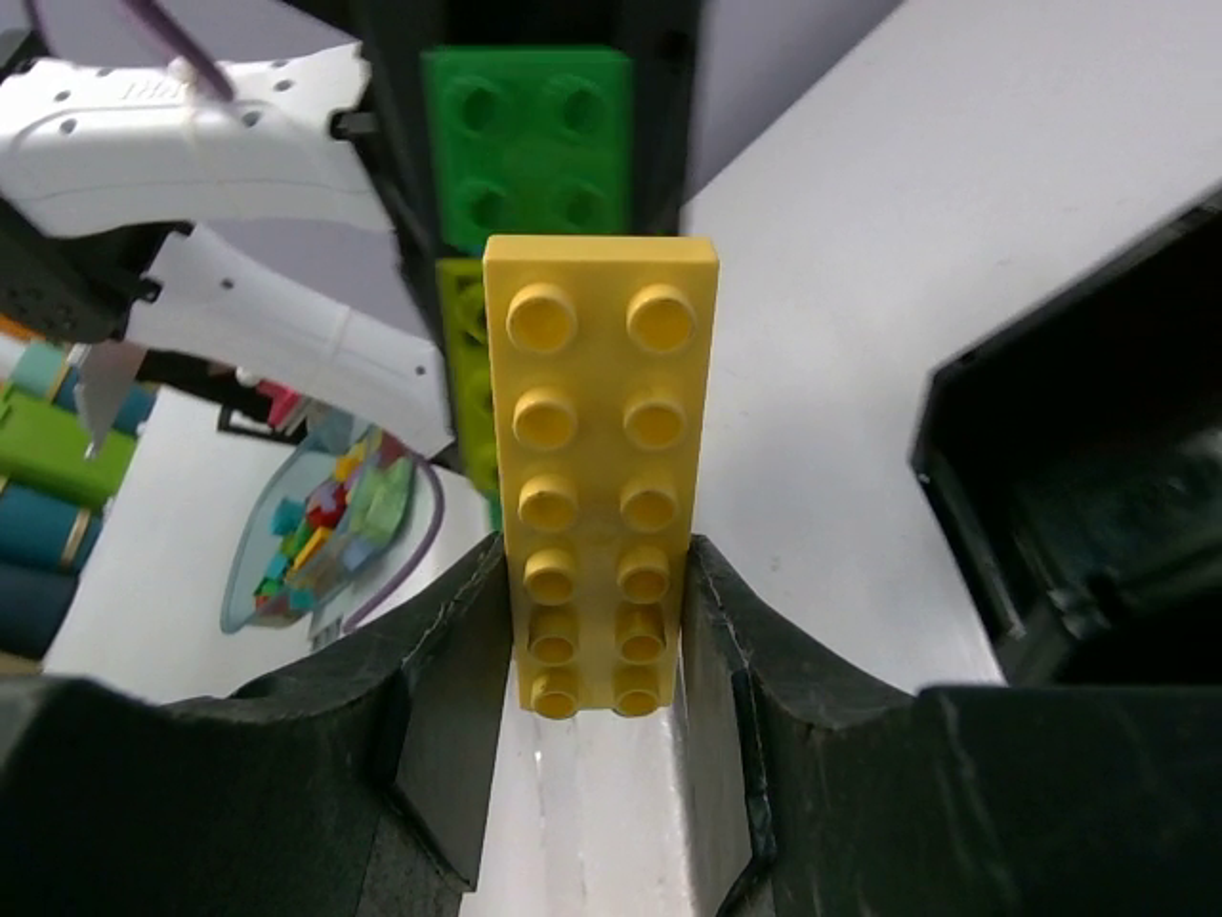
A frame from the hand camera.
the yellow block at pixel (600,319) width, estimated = 3 centimeters
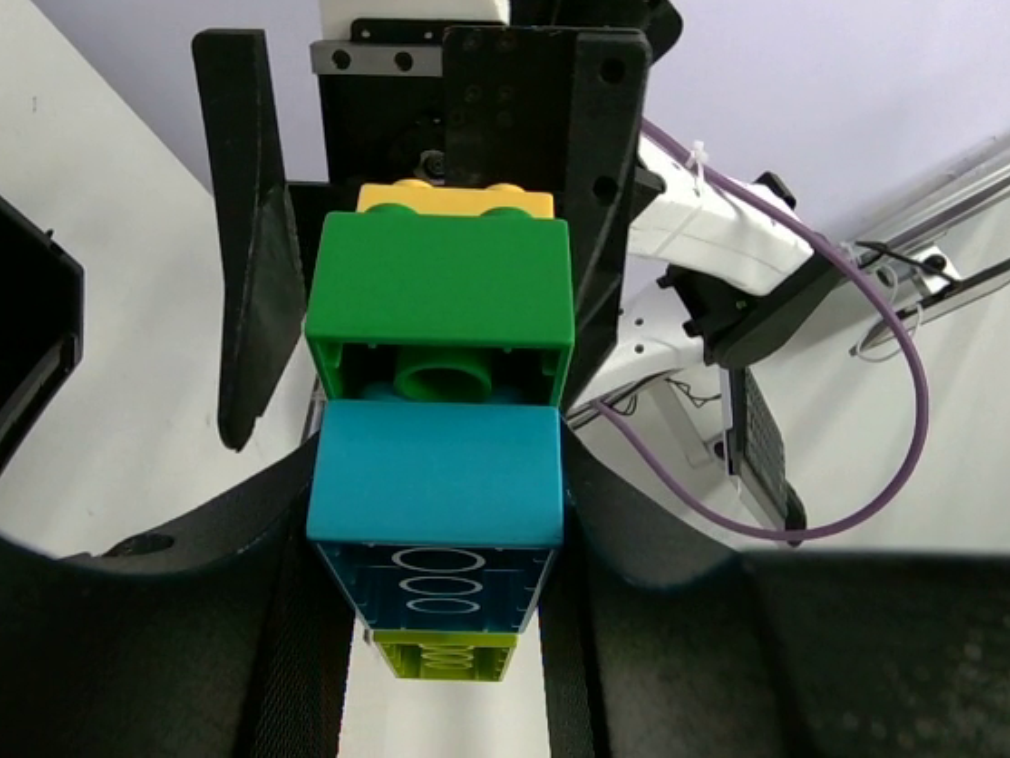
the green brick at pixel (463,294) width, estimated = 3 centimeters
